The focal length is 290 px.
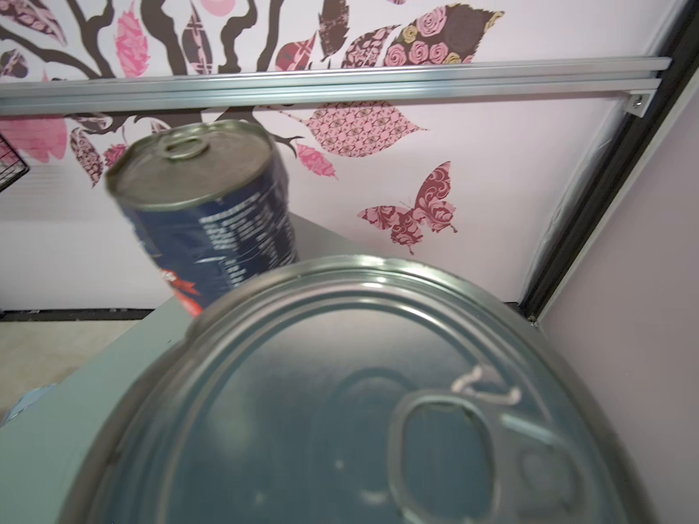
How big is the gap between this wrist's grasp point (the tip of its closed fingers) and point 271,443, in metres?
0.063

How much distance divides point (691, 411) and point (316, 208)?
21.84 inches

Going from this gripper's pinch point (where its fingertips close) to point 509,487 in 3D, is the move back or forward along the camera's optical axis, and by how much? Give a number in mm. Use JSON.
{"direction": "back", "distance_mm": 35}

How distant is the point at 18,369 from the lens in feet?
1.900

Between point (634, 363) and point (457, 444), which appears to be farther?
point (634, 363)

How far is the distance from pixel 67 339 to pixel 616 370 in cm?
99.8

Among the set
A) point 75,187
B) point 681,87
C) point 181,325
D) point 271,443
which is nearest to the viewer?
point 271,443

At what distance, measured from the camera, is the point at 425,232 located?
1.815ft

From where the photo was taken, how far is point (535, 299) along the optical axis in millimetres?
605

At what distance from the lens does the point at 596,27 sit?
1.058ft

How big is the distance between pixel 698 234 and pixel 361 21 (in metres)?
0.451

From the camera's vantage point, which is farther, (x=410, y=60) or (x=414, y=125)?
(x=414, y=125)

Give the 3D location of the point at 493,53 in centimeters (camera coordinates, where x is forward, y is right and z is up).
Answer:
(34.7, 17.8, 24.0)

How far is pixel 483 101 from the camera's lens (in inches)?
15.30

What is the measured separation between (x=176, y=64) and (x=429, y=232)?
451mm

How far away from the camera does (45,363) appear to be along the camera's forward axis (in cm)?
58.6

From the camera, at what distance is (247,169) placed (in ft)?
0.432

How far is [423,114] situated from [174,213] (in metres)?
0.379

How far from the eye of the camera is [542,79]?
13.38 inches

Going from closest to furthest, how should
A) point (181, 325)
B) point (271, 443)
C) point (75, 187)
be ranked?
point (271, 443), point (181, 325), point (75, 187)

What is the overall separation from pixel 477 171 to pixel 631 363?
343 millimetres

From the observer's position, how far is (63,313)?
2.212 ft

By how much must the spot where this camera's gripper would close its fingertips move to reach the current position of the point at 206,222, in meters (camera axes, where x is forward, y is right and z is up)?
(0.029, -0.062, 0.062)

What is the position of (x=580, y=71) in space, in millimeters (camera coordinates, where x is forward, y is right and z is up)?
(332, 273, 211)

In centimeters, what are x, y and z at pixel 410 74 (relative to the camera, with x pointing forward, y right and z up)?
(34.0, 7.2, 21.0)

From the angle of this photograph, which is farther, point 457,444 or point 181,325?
point 181,325

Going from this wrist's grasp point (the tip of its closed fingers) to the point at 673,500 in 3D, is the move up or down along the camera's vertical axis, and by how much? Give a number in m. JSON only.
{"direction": "down", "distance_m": 0.233}
